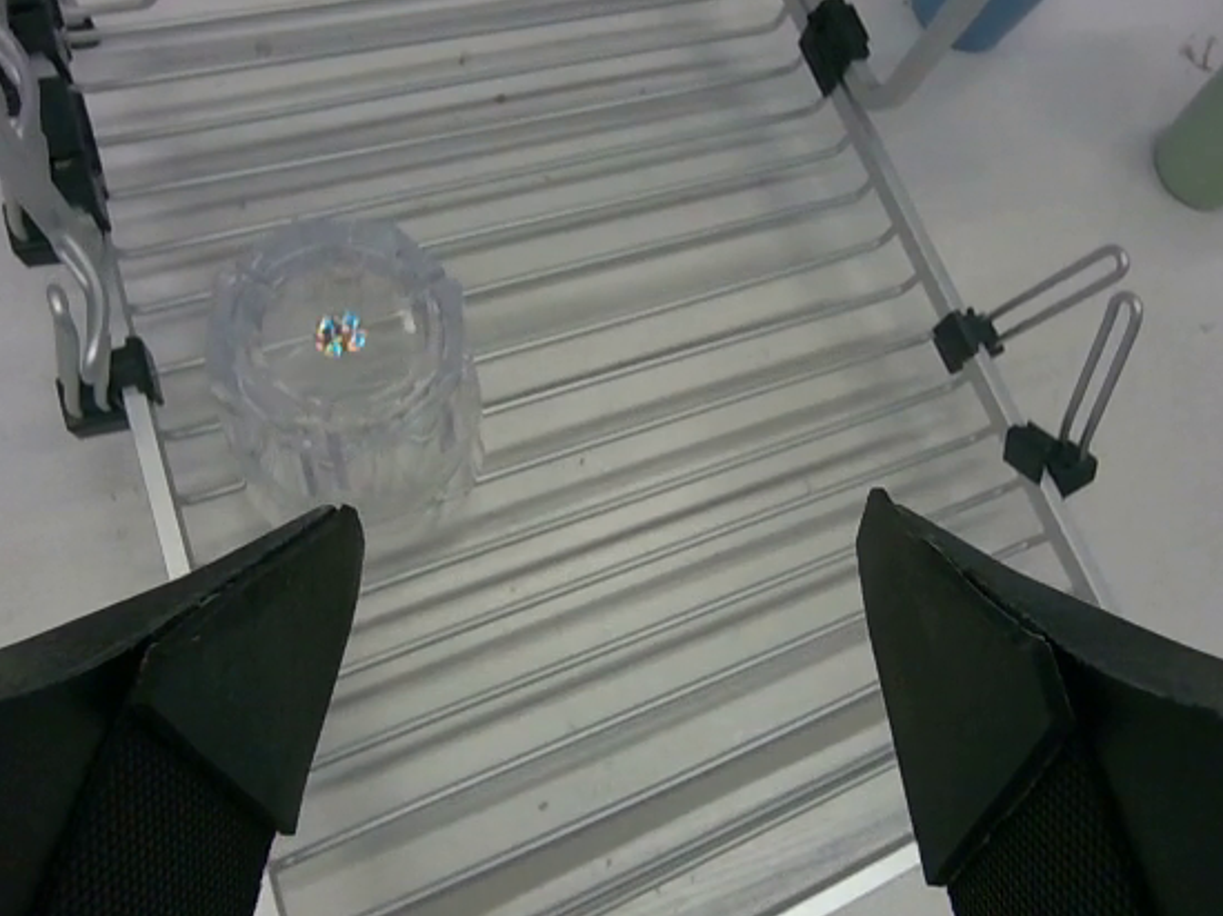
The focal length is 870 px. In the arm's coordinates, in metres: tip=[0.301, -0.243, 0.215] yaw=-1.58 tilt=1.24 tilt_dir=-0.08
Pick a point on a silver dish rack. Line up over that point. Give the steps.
Silver dish rack: at (608, 732)
Where the gripper would land: (511, 693)
Gap right in the picture: about 0.038 m
Gap up in the picture: about -0.014 m
Picture right, in the arm's axes = (cos(yaw), sin(yaw)) = (cos(-1.58), sin(-1.58)) = (-0.009, -1.000)
Picture up, in the arm's axes = (-sin(yaw), cos(yaw)) = (1.000, -0.009)
Move = gap right * picture right + gap up * picture up = 0.038 * (-0.009, -1.000) + (-0.014) * (1.000, -0.009) = (-0.014, -0.038) m
Goal = tip + move = (0.301, -0.243) + (-0.014, -0.038) = (0.287, -0.281) m
Length of the move = sqrt((-0.014)^2 + (-0.038)^2) = 0.040 m
Lined up before the move (within 0.02 m)? 0.040 >= 0.02, so no
